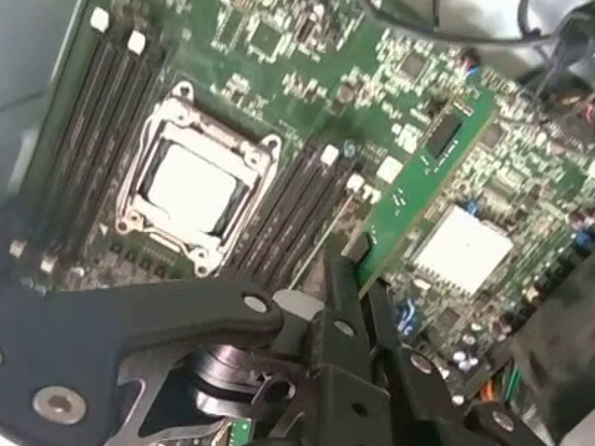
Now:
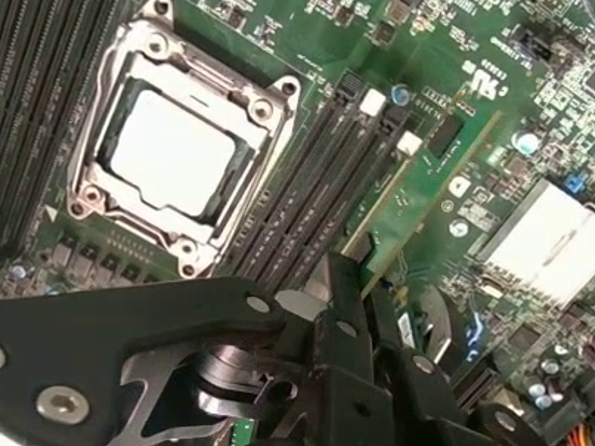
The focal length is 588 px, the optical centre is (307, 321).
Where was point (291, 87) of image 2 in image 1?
[274, 143]
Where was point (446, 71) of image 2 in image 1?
[381, 132]
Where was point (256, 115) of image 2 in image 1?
[250, 162]
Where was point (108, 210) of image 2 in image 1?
[145, 227]
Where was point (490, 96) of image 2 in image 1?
[412, 148]
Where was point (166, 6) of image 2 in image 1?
[188, 90]
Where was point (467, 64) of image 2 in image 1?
[395, 127]
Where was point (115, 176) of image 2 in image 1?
[151, 203]
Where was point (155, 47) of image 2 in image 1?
[180, 117]
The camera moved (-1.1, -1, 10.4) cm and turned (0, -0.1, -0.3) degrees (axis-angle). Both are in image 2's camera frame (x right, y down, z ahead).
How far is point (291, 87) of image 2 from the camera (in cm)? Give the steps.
In image 1: (274, 143)
Lens distortion: small
Without the rotation = (274, 143) rotated by (0, 0.1, 0.3) degrees = (276, 143)
Parallax in y = 143 - 87 = 56 px
Pixels from centre = 143 - 321 = -178 px
Depth = (focal length × move down - pixels from centre × move ahead) / parallax = (588 × (-1) - (-178) × 10.4) / 56 = (-588 - (-1851.2)) / 56 = 1263.2 / 56 = 22.6 cm
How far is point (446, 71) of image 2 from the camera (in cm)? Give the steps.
In image 1: (381, 132)
Lens distortion: small
Without the rotation = (381, 132) rotated by (0, 0.1, 0.3) degrees = (383, 132)
Parallax in x = 383 - 446 = -63 px
Pixels from centre = 383 - 307 = 76 px
Depth = (focal length × move right - pixels from centre × move ahead) / parallax = (588 × (-1.1) - 76 × 10.4) / (-63) = (-646.8 - 790.4) / (-63) = -1437.2 / (-63) = 22.8 cm
